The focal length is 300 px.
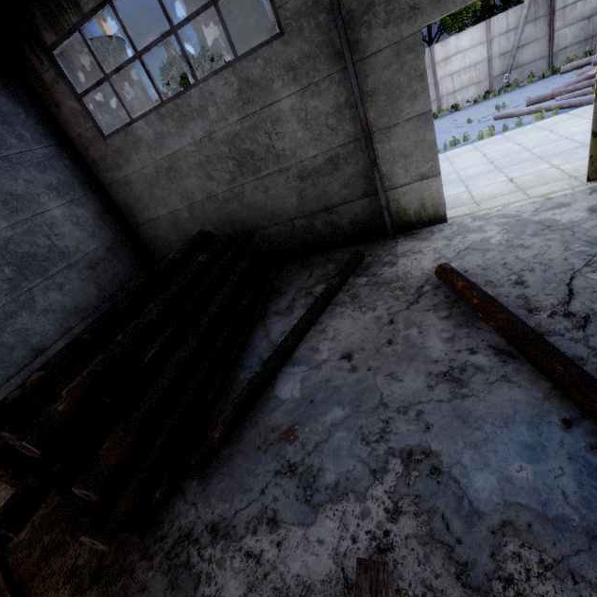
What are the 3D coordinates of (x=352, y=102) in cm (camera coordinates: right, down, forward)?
(116, -416, 641)

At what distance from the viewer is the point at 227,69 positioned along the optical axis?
6.59m

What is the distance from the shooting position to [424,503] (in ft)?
9.78

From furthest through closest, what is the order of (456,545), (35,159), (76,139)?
(76,139) > (35,159) > (456,545)

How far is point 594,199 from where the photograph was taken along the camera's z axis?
5.91m

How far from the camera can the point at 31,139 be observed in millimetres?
7742

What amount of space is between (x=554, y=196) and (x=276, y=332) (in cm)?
667

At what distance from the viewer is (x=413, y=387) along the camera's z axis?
4061mm

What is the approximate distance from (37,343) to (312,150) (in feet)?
26.0

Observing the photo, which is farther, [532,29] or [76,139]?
[532,29]

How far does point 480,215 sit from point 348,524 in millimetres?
6922

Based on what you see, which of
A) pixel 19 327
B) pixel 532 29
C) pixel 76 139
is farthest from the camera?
pixel 532 29

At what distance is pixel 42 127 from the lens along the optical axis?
8.01m

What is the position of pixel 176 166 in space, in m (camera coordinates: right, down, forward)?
(-3.32, -3.58, 8.21)

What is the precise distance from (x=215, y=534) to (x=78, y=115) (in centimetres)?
1006

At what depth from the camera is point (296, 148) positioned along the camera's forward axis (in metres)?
7.22

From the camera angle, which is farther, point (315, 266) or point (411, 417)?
point (315, 266)

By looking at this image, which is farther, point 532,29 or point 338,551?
point 532,29

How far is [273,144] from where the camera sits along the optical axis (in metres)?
7.29

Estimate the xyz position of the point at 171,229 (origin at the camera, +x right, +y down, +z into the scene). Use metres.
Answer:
(-3.98, -2.18, 9.48)

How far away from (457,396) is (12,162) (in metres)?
10.6

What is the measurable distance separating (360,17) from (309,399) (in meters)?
6.89

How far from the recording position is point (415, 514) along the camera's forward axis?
9.63ft
